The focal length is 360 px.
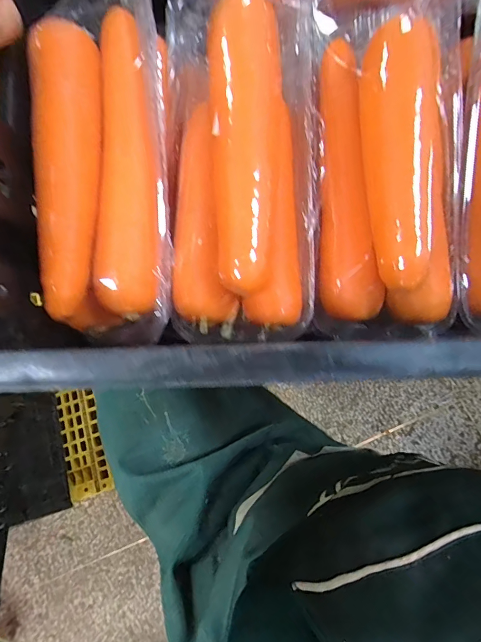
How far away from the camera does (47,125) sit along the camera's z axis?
0.20m

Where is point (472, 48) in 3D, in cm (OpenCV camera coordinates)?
(14.3, -16.8, 22.2)

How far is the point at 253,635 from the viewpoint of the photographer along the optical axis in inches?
6.99

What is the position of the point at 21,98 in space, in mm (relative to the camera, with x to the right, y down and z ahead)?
(-121, -123, 198)

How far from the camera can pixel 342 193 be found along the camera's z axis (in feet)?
0.77

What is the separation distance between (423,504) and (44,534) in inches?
57.34

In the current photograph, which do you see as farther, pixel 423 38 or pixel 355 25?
pixel 355 25

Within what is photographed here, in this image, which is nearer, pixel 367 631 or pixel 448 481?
pixel 367 631

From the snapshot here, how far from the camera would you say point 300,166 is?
236mm

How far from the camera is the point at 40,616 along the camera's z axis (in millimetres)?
1192

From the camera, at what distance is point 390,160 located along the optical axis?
0.21 meters

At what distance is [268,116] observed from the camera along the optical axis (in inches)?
8.24

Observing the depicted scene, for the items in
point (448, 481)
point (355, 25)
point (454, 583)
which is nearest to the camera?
point (454, 583)

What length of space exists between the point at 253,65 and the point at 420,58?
93mm

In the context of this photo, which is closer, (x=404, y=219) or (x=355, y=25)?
(x=404, y=219)

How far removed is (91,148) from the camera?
209mm

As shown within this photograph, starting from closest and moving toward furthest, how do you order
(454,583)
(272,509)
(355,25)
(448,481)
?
(454,583), (355,25), (448,481), (272,509)

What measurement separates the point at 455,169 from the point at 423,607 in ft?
0.83

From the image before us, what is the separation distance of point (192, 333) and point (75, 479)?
1.22 meters

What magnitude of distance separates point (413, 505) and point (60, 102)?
13.38 inches

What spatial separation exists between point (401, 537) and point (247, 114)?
271mm

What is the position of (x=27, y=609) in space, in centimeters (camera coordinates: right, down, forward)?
(-70.7, 95.7, 119.6)

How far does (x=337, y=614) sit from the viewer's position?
0.605ft
